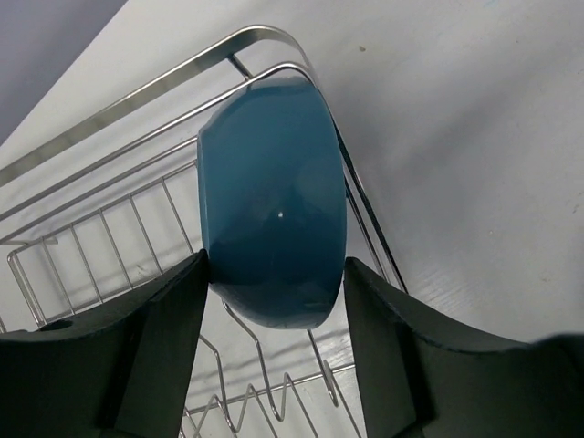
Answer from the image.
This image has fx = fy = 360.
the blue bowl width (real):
5.5 centimetres
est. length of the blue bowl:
10.2 centimetres
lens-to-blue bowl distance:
12.7 centimetres
